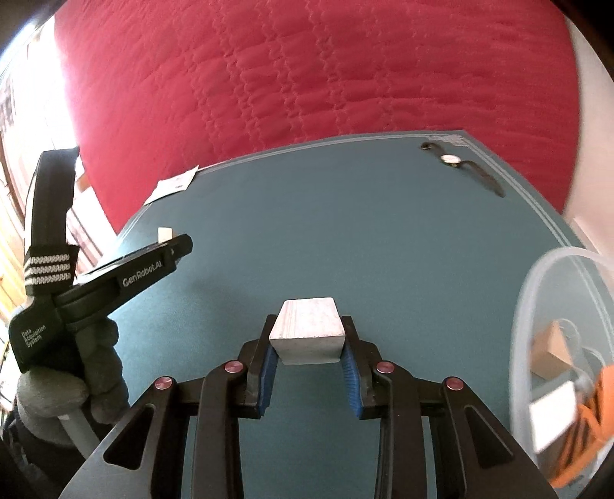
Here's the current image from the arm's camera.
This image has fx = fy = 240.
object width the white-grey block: 3.1 cm
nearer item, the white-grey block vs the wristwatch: The white-grey block
